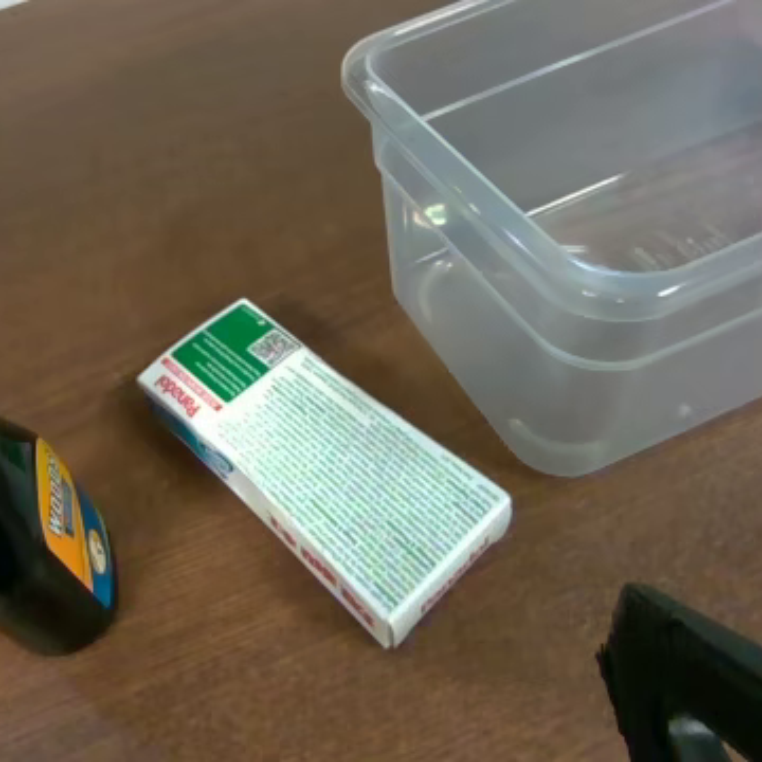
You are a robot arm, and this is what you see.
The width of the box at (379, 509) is 5.1 centimetres.
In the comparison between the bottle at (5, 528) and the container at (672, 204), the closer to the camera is the bottle.
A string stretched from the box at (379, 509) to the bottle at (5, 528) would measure 10.0 centimetres.
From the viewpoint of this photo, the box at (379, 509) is 19.8 centimetres away.
